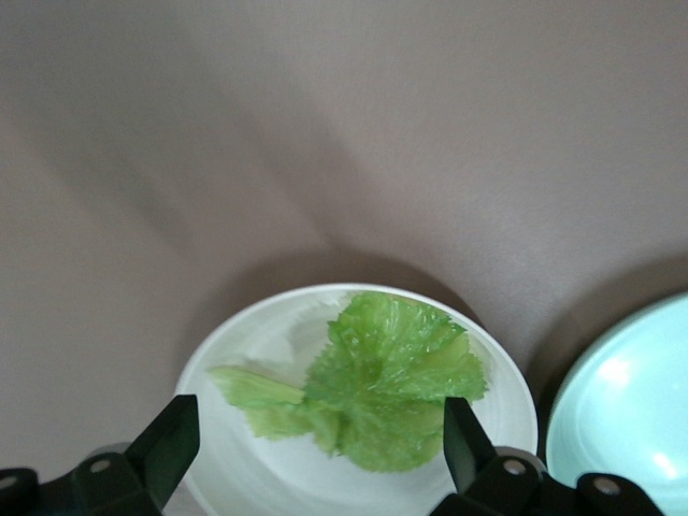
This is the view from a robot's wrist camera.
what sideways move puts the gripper in line with the leaf at (x=375, y=383) (cm)?
=> right 2.8 centimetres
How much does the wrist need to advance for the fingertips to be even with the leaf at (x=375, y=383) (cm)?
=> 9.4 centimetres
